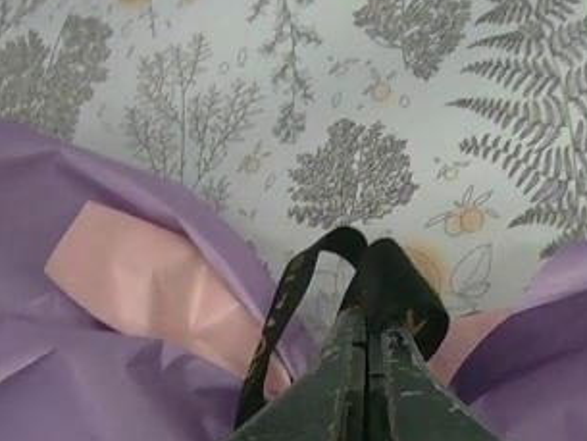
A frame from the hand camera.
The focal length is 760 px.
<question>Tell me whether the point at (312, 18) is closer to the camera than the point at (484, 376).</question>
<answer>No</answer>
<question>How far back from the lens is the point at (535, 103), in centimetres? No need to be exact. Reply in plain English.</question>
<answer>The point at (535, 103) has a depth from the camera of 33 cm.</answer>
<question>What distance separates the point at (16, 266) from the point at (382, 374), in centimetres? No need to be exact. Reply in plain English.</question>
<answer>The actual distance between the point at (16, 266) and the point at (382, 374) is close to 25 cm.</answer>
<question>What is the depth separation between the point at (382, 374) and the point at (16, 266), the farther of the two, in centimetres? No need to be exact. Reply in plain English.</question>
<answer>The camera's distance to the point at (16, 266) is greater than its distance to the point at (382, 374) by 21 cm.</answer>
<question>Please report the distance between the lens and the point at (276, 326). Measure in centimetres. No need to be exact. Reply in plain English.</question>
<answer>Relative to the camera, the point at (276, 326) sits at a depth of 27 cm.</answer>
<question>What's the camera's distance to the point at (170, 208), in centimetres? No need to be exact. Reply in plain English.</question>
<answer>From the lens, the point at (170, 208) is about 31 cm away.</answer>
<question>Kindly provide the distance between the point at (276, 326) and the point at (484, 376). Measure in centimetres. No need to be exact. Reply in plain English.</question>
<answer>distance from the point at (276, 326) to the point at (484, 376) is roughly 8 cm</answer>
